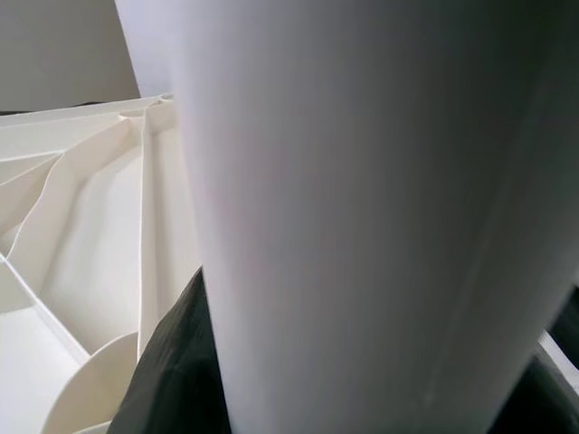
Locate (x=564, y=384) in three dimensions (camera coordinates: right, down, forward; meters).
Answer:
(0.046, 0.029, 0.061)

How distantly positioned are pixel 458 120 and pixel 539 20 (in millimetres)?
12

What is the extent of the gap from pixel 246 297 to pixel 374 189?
2.6cm

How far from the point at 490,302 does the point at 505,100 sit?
28 millimetres

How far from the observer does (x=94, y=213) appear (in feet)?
1.028

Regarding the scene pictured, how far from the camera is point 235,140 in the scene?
0.047 m

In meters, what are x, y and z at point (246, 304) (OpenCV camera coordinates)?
(-0.007, 0.014, 0.058)

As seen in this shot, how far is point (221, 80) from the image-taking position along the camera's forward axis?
0.044 m

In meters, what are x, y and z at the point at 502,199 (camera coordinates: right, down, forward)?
(0.027, -0.002, 0.045)

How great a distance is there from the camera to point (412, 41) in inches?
1.58

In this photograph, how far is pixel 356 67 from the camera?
4.2 cm

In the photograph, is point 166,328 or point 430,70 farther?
point 166,328

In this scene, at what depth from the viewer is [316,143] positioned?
46 millimetres

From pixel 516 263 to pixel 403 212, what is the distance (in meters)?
0.019

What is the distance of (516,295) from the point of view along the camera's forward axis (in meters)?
0.053

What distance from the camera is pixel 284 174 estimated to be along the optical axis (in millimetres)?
48

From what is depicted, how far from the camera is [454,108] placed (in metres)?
0.042

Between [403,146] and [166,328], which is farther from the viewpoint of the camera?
[166,328]

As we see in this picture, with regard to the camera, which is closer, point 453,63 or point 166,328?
point 453,63

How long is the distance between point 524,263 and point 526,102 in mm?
23
